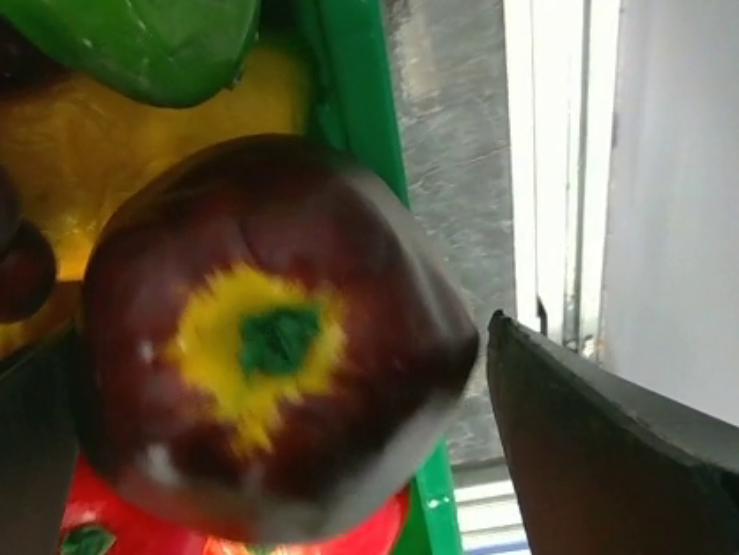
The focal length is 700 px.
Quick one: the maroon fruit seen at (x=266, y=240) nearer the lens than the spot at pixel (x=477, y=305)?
Yes.
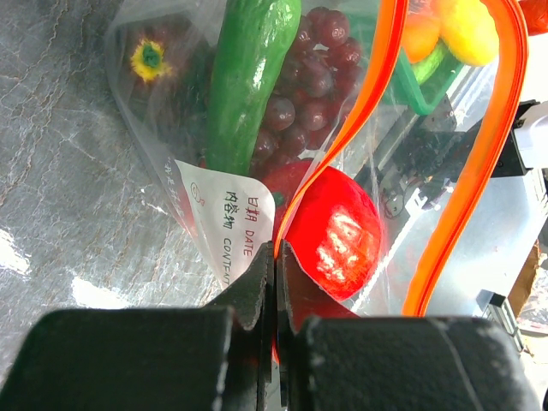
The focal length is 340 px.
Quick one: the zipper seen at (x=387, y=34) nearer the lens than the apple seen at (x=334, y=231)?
Yes.
